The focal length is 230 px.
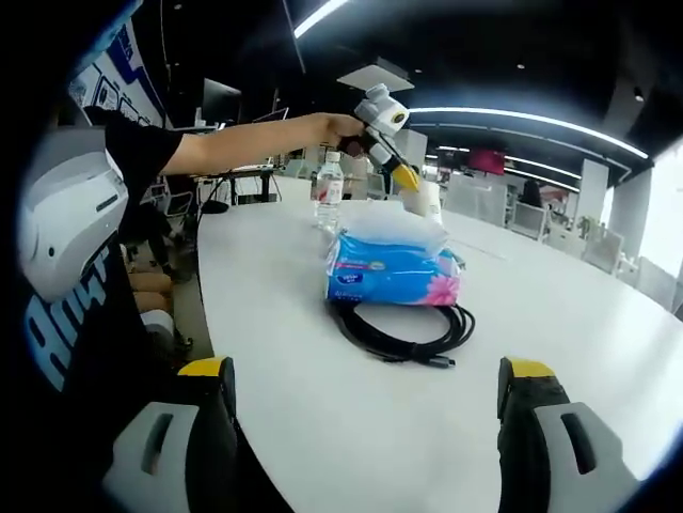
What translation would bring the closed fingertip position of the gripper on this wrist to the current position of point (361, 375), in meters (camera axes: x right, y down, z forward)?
(-0.011, 0.032, 0.029)

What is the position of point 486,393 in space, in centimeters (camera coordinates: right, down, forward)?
(10.0, 10.7, 13.9)

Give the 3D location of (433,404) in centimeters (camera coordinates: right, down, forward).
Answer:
(5.2, 10.3, 13.3)

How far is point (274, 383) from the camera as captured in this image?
0.448ft

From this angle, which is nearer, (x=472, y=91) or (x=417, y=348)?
(x=417, y=348)

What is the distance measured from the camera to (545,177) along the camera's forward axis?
3645 millimetres

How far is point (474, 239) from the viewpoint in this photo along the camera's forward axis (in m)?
0.61

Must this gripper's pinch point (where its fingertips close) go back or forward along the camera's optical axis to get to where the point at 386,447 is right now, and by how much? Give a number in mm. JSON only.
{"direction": "back", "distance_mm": 27}

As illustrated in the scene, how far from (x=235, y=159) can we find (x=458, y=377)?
1.394ft

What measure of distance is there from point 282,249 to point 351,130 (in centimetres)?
23.7

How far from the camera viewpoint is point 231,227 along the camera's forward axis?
46.7cm

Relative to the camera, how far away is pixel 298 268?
0.31 metres

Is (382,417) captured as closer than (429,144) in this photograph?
Yes

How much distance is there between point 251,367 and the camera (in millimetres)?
145

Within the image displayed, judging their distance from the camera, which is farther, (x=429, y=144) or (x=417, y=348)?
(x=429, y=144)

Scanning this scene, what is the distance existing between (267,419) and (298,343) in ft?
0.26

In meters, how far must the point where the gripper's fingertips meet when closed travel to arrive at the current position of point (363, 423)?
0.05

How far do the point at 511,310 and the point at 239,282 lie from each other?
1.196ft

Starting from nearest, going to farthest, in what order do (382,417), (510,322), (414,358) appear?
(382,417) < (414,358) < (510,322)

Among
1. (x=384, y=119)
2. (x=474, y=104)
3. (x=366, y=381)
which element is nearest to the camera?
(x=366, y=381)

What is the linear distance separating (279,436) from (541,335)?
29.6 centimetres

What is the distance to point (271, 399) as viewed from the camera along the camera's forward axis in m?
0.12

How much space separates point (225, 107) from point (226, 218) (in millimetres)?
1344

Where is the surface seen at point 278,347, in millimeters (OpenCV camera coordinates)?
(-69, 73, 170)

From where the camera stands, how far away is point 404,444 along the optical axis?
0.339 ft

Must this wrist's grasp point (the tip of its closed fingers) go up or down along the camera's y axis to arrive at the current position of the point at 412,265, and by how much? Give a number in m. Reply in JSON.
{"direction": "up", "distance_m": 0.050}

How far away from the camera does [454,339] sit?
0.631ft
